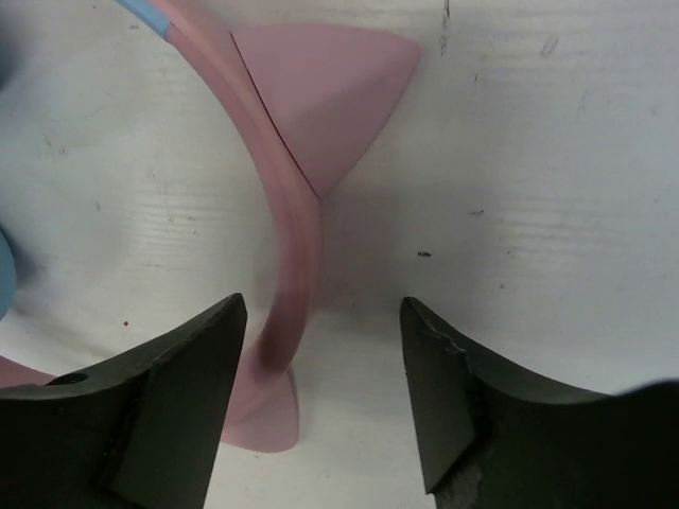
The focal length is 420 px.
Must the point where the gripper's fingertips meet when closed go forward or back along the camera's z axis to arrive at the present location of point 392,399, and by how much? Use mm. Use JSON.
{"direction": "forward", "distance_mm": 20}

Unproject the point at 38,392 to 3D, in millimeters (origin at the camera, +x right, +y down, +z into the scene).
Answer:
(-46, 20, 62)

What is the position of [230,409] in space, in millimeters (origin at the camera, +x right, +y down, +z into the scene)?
(-49, 67, 185)

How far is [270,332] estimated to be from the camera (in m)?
0.159

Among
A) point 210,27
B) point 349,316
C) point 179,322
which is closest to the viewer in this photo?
point 210,27

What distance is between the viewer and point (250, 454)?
20.3 centimetres

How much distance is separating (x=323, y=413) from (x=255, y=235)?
0.276 ft

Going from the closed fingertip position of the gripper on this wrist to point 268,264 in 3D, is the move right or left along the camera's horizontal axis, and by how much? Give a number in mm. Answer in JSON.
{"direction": "left", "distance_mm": 20}

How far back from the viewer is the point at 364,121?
0.127 meters

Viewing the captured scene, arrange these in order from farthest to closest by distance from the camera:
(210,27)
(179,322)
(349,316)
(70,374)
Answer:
1. (179,322)
2. (349,316)
3. (210,27)
4. (70,374)

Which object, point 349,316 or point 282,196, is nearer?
point 282,196

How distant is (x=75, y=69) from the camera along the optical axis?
140mm

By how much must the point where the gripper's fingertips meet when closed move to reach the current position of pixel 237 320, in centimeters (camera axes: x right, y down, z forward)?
(-2.9, 0.4, -0.5)

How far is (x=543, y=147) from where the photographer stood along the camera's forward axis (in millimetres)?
119

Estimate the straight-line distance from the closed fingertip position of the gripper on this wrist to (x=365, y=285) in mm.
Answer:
17

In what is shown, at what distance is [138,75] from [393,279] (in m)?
0.110

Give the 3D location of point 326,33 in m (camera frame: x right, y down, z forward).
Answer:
(-0.004, -0.066, 0.119)

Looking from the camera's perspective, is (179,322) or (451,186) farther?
(179,322)

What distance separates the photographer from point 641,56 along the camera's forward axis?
10.5cm

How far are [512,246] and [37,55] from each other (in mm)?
172

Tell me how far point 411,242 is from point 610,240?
0.197 feet

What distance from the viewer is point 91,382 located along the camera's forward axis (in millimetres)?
73

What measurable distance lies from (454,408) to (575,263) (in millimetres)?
72

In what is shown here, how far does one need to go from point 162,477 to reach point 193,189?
0.316 ft

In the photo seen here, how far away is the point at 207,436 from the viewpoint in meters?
0.114

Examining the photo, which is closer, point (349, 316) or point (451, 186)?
point (451, 186)

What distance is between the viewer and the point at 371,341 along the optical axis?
6.28 inches
